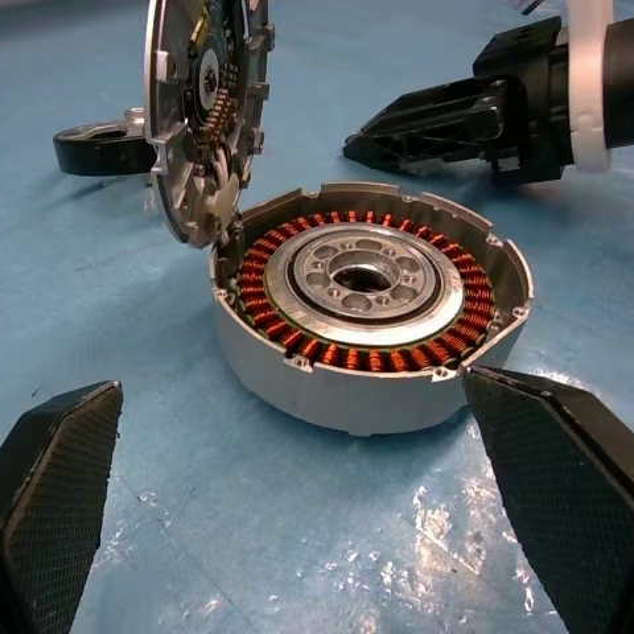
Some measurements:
Which direction, right or left as seen in the image, should the lid be nudged to get it farther from the round silver metal motor housing?
Left

Once the image is turned upside down by a half-turn rotation, is the lid on the left or right of the round silver metal motor housing?
Right

